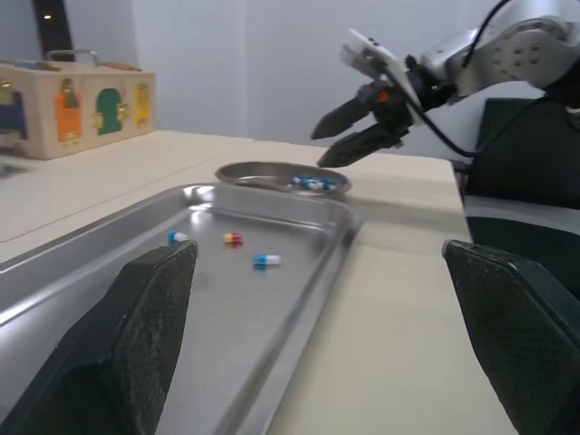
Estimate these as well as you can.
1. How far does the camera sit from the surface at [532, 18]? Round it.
~12 in
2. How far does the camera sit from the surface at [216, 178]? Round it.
~20 in
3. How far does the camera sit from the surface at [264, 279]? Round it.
~11 in
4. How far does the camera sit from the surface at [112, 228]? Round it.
~12 in
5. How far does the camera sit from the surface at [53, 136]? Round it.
~23 in
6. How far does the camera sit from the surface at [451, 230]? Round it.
~15 in
